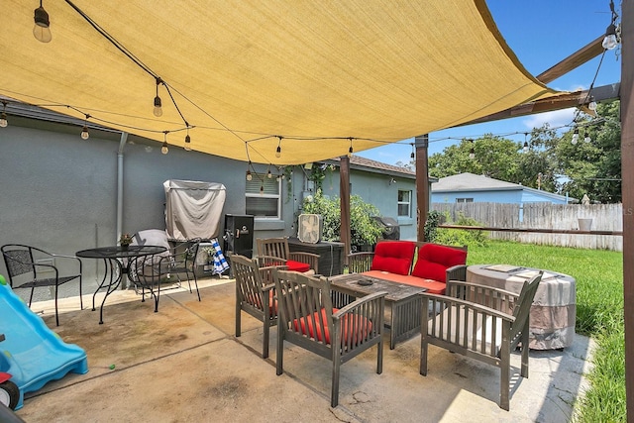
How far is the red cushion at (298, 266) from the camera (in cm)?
505.3
